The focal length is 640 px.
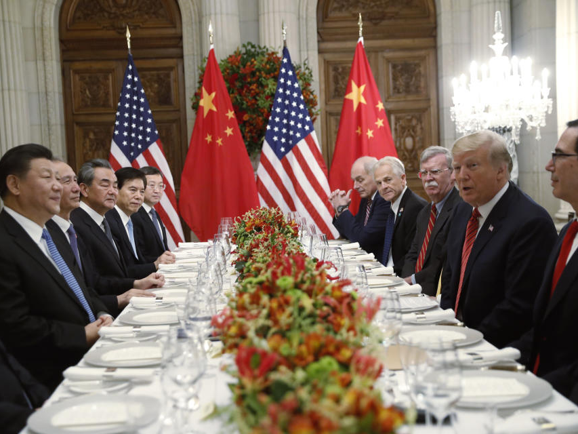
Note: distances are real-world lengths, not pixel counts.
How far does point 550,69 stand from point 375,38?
2196 millimetres

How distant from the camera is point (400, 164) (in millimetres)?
5231

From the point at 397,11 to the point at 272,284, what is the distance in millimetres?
7212

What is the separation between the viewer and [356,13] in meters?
8.32

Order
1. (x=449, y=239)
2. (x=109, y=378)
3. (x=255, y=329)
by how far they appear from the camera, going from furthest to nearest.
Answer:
(x=449, y=239) > (x=109, y=378) > (x=255, y=329)

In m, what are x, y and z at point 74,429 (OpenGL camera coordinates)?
(-0.53, -0.53, -1.58)

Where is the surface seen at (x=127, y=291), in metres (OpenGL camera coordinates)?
(-1.00, -0.46, -3.94)

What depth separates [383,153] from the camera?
7.31 meters

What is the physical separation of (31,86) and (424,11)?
5.14 metres

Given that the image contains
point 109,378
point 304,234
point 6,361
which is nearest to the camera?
point 109,378

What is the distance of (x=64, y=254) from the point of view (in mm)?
3286

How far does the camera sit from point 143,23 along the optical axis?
8.22 meters

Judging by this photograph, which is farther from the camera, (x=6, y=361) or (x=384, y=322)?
(x=6, y=361)

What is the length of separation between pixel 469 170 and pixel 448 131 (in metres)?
5.36

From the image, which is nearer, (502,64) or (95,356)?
(95,356)

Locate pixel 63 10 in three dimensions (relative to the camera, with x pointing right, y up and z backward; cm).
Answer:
(-290, 265, -817)

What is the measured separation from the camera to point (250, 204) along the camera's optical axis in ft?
24.0

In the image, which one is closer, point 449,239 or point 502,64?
point 449,239

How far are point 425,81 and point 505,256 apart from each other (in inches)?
230

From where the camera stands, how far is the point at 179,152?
8.33 metres

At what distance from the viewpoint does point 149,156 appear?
7343 millimetres

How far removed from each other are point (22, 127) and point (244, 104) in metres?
2.78

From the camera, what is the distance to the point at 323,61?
27.3 ft
